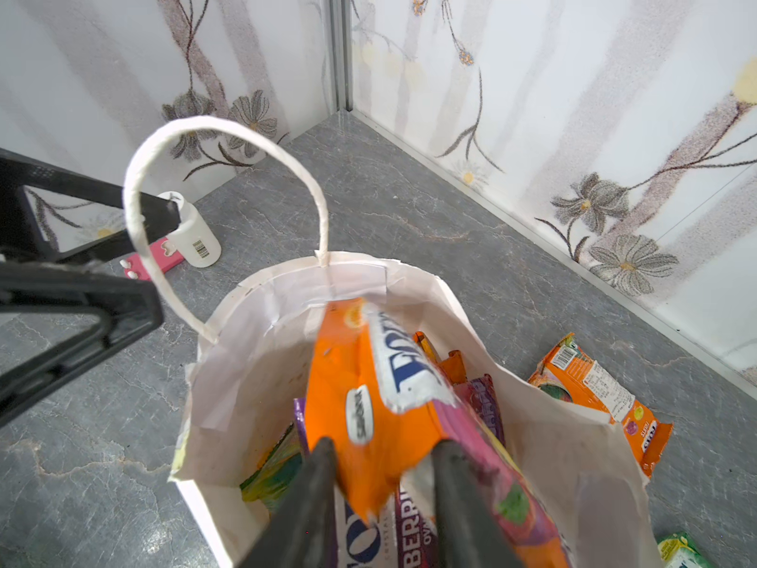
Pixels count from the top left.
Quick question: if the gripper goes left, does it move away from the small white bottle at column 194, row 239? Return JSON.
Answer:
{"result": false}
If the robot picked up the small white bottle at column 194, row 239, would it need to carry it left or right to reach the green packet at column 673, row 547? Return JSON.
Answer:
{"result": "right"}
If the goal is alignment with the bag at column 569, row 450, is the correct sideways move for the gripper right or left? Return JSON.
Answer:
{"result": "right"}
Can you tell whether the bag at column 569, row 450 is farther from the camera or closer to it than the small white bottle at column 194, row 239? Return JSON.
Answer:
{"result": "closer"}
